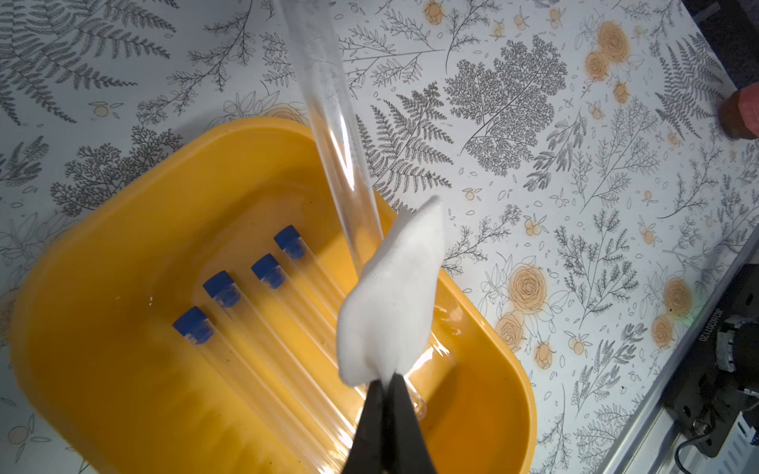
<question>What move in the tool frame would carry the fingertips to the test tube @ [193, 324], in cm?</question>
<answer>It's 11.6 cm left, 3.1 cm down and 6.0 cm forward.</answer>
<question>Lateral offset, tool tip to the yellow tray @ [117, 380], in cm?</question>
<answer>Close to 13.1 cm left.</answer>
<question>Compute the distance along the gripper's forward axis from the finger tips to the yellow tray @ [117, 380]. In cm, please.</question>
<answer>Something like 2.5 cm.</answer>
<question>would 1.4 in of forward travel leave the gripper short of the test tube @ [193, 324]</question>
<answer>yes</answer>
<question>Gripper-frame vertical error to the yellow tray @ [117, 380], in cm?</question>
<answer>Move 3.1 cm down.</answer>
